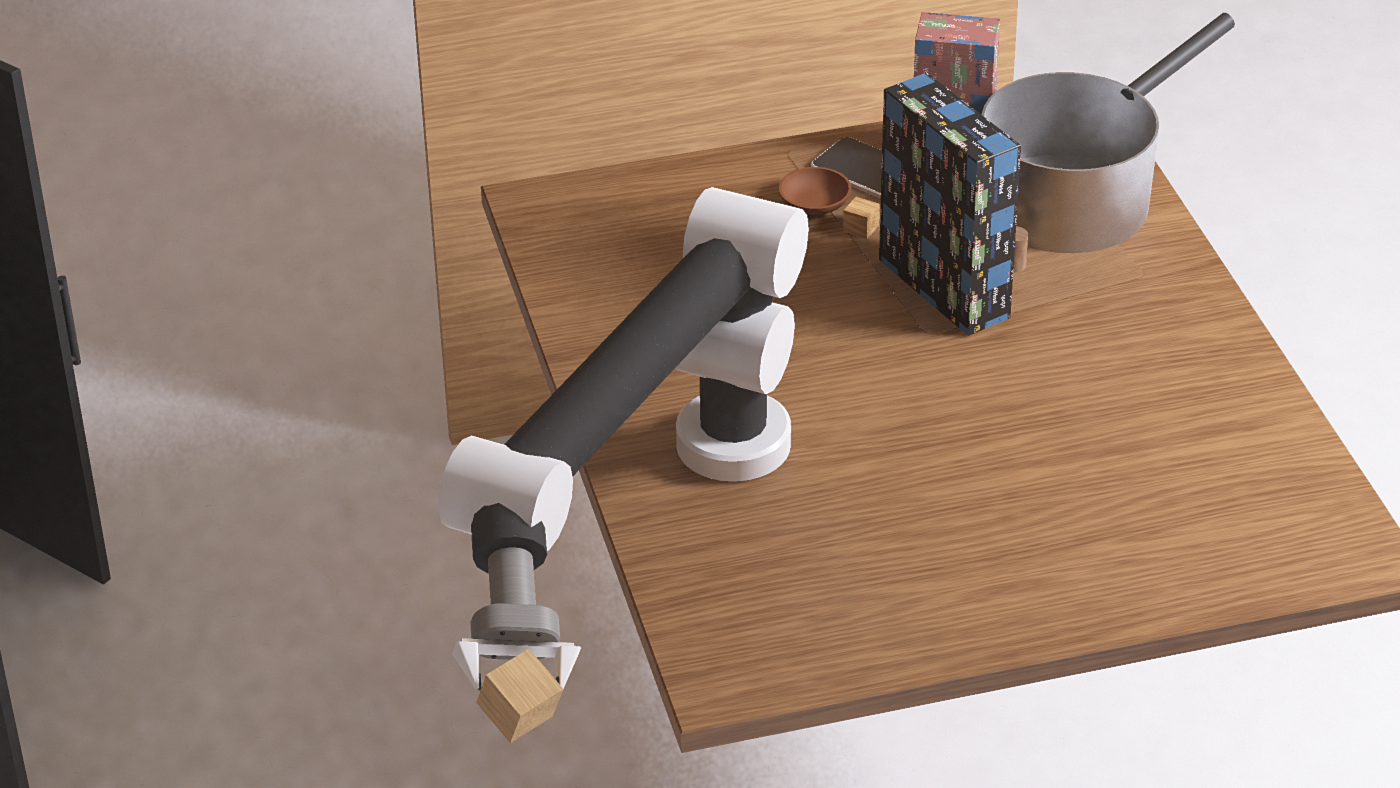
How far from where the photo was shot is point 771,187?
3637 mm

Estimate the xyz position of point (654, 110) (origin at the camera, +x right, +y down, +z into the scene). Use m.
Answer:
(-0.059, -0.369, 4.061)

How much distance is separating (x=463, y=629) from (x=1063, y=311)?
0.997 metres

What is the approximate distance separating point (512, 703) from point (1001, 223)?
2.780 ft

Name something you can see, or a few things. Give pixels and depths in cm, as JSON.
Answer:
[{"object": "box", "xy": [948, 202], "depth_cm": 334.5}, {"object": "cube", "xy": [519, 695], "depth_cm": 283.5}]

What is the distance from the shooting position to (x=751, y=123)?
4.114m

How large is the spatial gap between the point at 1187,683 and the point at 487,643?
1338 millimetres

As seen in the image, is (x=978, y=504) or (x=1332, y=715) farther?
(x=1332, y=715)

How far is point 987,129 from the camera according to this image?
3.313 meters

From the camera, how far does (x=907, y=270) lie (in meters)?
3.474

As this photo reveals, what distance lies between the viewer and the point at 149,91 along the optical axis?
5.018 metres

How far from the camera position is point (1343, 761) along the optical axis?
382.5cm

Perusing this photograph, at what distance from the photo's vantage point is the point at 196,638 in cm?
402.2

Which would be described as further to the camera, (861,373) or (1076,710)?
(1076,710)

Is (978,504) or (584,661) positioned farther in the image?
(584,661)

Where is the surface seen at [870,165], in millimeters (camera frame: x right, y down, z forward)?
(199, -267, 3653)

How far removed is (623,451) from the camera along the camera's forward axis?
10.725 ft

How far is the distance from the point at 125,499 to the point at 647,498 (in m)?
1.258
